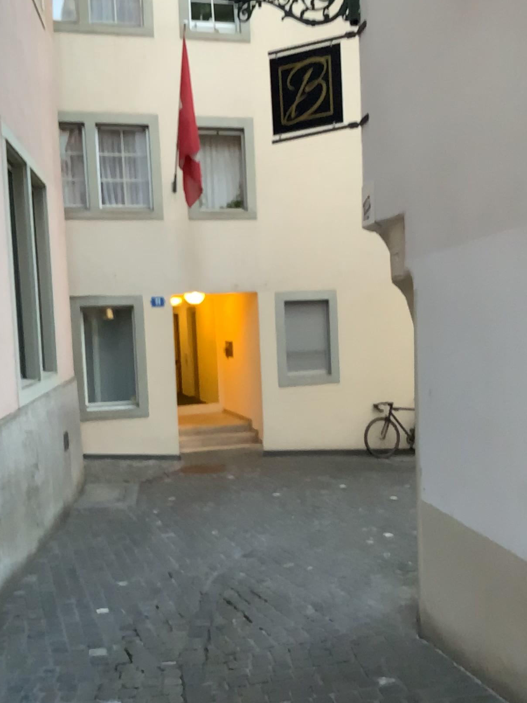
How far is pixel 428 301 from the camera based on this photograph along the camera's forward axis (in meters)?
3.57

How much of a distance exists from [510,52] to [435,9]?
0.79 metres

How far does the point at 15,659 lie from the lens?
3577mm

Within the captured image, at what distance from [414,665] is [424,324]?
1648 millimetres

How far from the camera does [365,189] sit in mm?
4326

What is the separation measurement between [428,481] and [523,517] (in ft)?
2.49

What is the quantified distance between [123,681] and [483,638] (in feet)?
5.50

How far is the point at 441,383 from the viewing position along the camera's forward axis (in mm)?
3427

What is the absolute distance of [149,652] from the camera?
3.65 metres

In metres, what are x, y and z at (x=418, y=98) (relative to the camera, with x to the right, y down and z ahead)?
(0.78, -1.27, 3.55)

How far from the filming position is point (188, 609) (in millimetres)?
4308

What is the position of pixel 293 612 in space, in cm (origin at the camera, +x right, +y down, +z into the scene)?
(18, 155, 416)

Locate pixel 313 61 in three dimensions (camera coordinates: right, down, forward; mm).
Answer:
(320, -1854, 4518)

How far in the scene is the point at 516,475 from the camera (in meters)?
2.81

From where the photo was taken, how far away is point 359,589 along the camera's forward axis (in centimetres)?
454

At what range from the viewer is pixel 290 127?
4.64 m

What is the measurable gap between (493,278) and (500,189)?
36 cm
